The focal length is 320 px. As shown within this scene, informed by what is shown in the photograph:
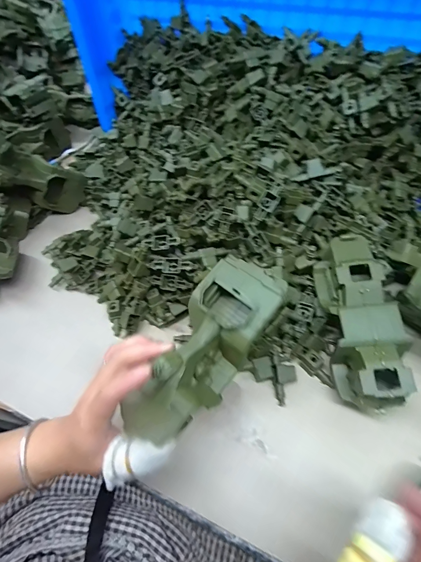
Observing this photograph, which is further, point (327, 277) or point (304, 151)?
point (304, 151)

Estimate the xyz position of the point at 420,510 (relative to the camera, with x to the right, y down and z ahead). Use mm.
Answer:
(144, 157, 217)

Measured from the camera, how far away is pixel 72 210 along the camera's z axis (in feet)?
1.919

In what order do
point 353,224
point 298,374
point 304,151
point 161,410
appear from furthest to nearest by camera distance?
point 304,151 → point 353,224 → point 298,374 → point 161,410

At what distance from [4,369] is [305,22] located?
0.761 m

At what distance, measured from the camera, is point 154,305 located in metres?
0.430

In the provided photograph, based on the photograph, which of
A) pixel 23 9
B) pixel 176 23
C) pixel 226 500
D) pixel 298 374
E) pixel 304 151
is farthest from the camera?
pixel 23 9

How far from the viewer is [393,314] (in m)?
0.332

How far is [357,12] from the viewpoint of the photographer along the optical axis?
485mm

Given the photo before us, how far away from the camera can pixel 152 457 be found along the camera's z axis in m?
0.255

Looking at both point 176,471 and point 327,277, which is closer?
point 176,471

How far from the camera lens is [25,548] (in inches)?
16.13

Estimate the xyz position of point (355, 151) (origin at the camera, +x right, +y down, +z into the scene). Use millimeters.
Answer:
(226, -202, 494)

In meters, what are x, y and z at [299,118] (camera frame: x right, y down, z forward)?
(0.139, -0.253, 0.494)

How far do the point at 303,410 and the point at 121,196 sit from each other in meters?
0.431

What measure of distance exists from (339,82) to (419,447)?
1.647 feet

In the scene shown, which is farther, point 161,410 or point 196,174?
point 196,174

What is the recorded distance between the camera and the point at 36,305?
519 millimetres

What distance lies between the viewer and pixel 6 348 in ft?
1.740

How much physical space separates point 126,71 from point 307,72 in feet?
1.149

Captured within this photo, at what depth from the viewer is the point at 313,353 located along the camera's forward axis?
0.384 m

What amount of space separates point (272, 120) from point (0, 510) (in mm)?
735

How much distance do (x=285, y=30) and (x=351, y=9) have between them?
9.9 cm
